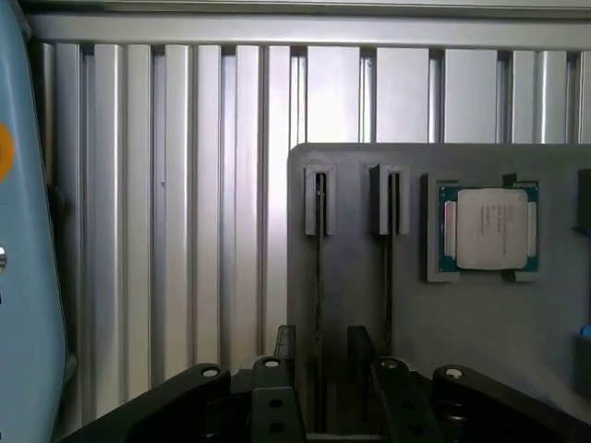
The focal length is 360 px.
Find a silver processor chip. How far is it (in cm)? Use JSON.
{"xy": [491, 233], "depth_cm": 18.8}
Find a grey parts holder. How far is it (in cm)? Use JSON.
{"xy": [512, 329], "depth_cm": 20.2}
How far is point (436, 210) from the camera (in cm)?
19.2
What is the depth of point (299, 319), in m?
0.203
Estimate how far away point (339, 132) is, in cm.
20.7
